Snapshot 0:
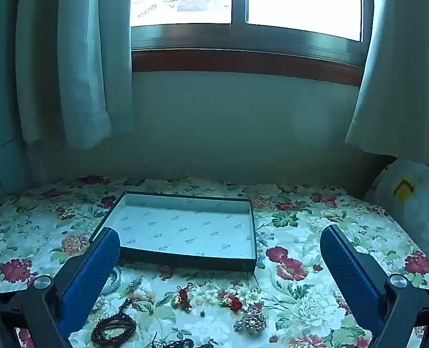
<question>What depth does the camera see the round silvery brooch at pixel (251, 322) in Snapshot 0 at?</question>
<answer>32.0 centimetres</answer>
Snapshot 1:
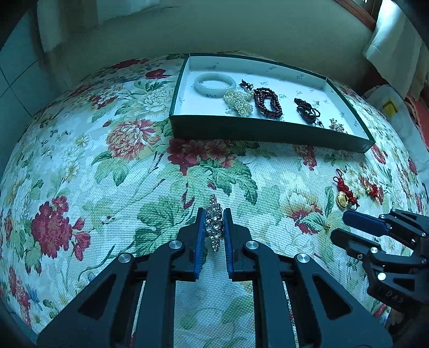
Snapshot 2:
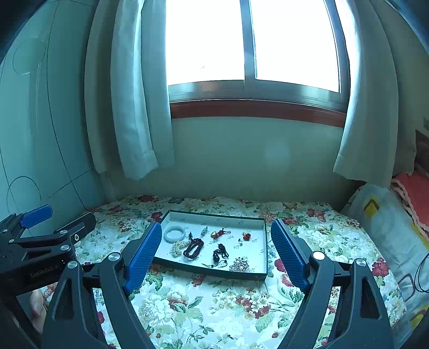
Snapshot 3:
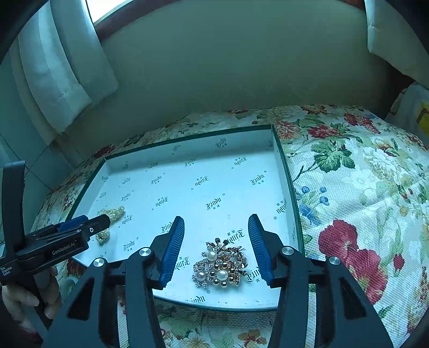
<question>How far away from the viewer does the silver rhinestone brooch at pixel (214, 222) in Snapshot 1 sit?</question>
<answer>12.2 centimetres</answer>
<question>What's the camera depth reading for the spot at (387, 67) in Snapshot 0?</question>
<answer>51.8 centimetres</answer>
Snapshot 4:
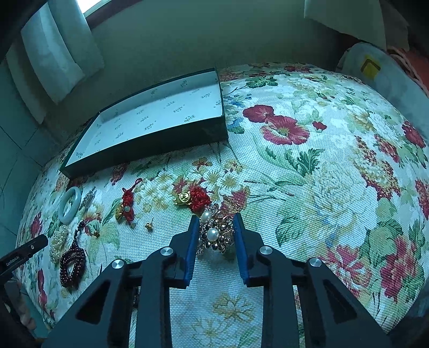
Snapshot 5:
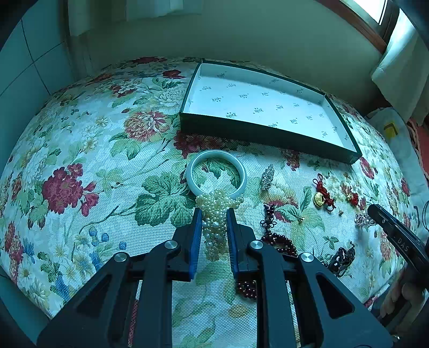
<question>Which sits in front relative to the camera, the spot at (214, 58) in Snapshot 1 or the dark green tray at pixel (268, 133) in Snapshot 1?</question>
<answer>the dark green tray at pixel (268, 133) in Snapshot 1</answer>
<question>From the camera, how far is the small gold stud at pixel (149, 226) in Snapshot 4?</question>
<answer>14.6 centimetres</answer>
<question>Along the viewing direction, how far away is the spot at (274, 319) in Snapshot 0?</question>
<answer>33.9 centimetres</answer>
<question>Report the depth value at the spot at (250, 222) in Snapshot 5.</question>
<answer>16.9 centimetres</answer>
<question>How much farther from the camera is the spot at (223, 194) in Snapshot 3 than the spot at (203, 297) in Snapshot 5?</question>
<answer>7.0 centimetres</answer>
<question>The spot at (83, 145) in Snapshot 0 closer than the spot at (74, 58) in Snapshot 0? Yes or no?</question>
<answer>no</answer>
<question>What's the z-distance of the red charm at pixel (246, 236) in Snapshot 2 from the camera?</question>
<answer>46.8 centimetres</answer>
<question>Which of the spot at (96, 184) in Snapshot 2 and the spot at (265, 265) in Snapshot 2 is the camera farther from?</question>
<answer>the spot at (96, 184) in Snapshot 2</answer>
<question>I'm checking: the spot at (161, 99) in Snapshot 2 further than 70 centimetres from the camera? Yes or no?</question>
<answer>no</answer>
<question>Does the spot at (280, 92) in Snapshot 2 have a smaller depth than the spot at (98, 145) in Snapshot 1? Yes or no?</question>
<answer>no</answer>
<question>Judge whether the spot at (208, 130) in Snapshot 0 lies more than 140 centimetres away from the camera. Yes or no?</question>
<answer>no</answer>
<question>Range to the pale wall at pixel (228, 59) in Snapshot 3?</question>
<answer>34.3 centimetres</answer>
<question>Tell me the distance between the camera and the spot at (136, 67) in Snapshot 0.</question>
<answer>71.4 centimetres</answer>
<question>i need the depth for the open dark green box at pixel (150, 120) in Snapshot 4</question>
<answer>27.3 centimetres</answer>
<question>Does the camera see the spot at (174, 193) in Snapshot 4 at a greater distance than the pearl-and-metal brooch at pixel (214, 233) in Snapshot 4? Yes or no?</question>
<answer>yes</answer>
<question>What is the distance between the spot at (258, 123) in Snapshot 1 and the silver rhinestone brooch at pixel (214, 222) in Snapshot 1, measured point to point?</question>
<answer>10.9 centimetres</answer>
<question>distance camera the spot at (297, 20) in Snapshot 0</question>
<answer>75.2 centimetres</answer>
